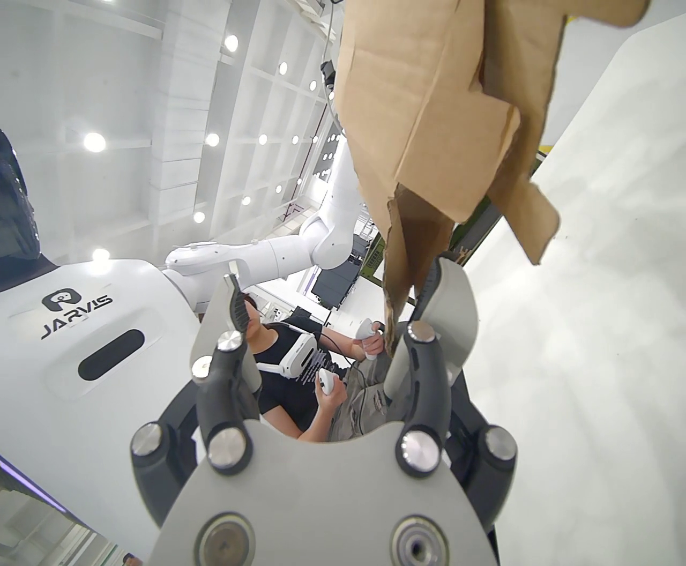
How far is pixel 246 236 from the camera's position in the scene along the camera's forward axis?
641.0cm

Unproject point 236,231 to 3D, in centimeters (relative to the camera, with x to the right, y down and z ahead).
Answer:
(-236.8, -98.3, 609.3)

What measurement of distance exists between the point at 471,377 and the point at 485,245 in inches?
11.35

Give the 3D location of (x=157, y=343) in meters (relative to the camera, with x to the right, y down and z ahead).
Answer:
(-0.213, 0.086, 0.300)

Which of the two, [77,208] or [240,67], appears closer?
[77,208]

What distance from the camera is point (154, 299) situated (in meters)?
0.320

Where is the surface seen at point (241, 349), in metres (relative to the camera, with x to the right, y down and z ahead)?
(-0.031, 0.025, 0.083)

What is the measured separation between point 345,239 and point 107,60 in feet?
15.289

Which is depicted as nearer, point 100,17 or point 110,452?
point 110,452

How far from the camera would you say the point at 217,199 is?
511.7 cm

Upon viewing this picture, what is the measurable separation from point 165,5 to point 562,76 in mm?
4812

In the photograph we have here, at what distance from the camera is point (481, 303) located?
461 mm

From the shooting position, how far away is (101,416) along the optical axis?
23.3cm

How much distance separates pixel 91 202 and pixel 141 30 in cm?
249.5

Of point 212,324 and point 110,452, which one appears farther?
point 110,452

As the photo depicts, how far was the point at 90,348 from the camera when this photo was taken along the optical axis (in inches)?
9.72

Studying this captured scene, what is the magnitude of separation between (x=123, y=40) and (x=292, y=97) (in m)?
3.182

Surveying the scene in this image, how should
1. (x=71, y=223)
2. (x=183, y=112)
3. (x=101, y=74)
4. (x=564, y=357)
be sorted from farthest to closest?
(x=183, y=112) > (x=71, y=223) > (x=101, y=74) > (x=564, y=357)

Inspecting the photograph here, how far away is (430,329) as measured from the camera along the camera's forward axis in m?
0.081

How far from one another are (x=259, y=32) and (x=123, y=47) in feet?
6.865

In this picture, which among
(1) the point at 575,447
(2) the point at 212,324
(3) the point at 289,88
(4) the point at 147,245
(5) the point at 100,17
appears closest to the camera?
(2) the point at 212,324

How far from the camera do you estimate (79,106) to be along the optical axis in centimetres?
298.1

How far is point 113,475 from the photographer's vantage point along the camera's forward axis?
0.226 metres
